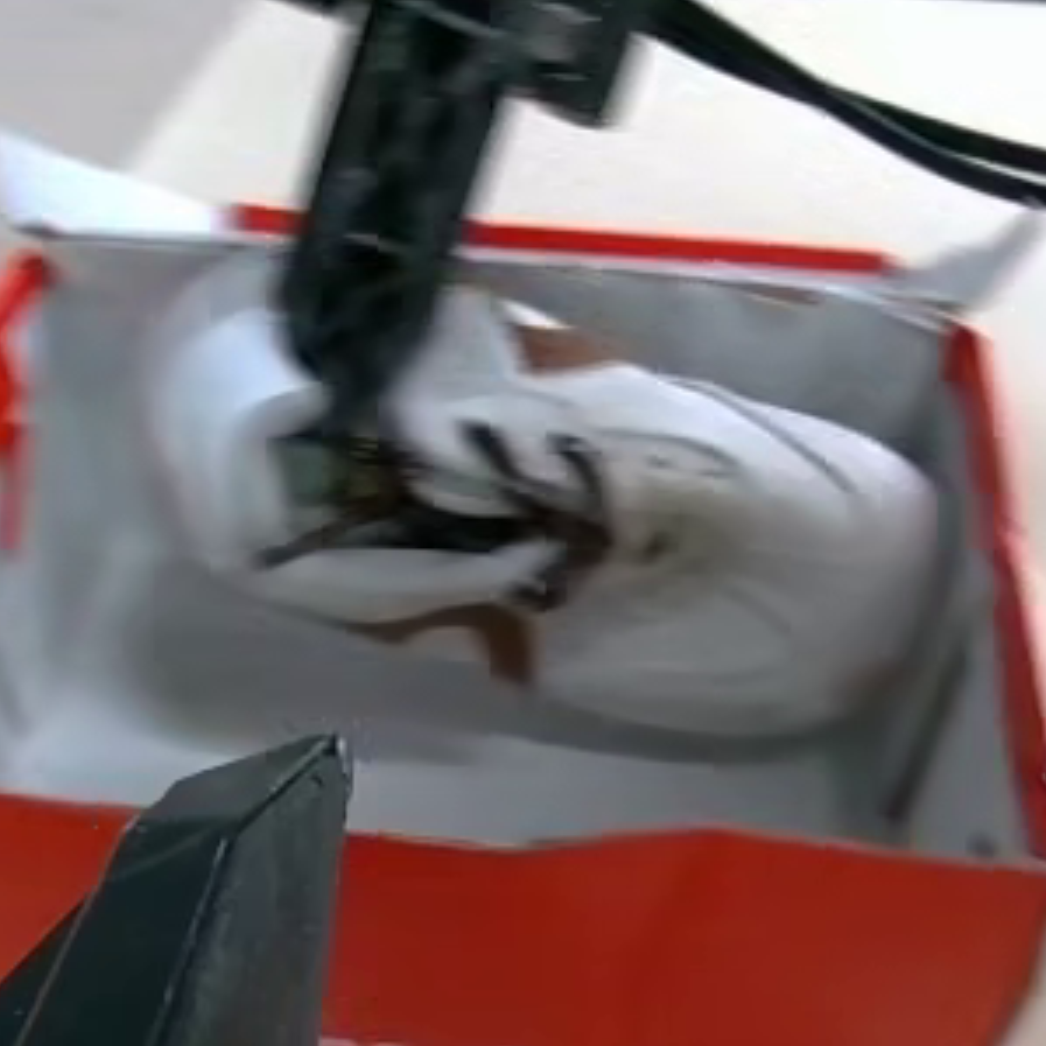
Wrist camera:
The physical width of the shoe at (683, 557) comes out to 6 cm.
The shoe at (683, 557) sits 24 cm from the camera.
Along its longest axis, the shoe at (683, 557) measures 14 cm.
